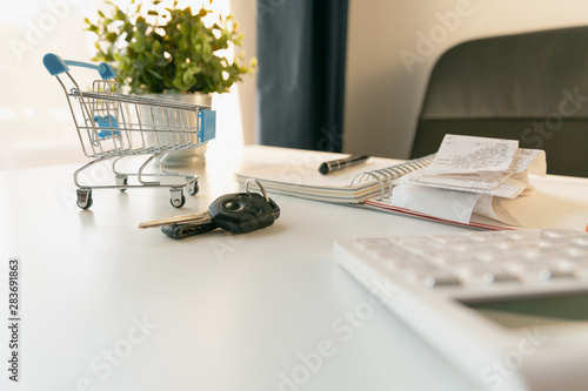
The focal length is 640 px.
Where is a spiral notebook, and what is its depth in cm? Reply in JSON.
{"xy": [338, 181], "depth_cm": 52.7}
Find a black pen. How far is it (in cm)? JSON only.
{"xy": [341, 163], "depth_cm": 58.8}
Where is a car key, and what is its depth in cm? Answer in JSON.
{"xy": [225, 215], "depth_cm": 42.0}
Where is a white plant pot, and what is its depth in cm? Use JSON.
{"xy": [193, 152], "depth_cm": 68.7}
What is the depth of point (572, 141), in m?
0.904
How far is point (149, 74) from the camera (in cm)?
64.4
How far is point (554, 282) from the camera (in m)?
0.303
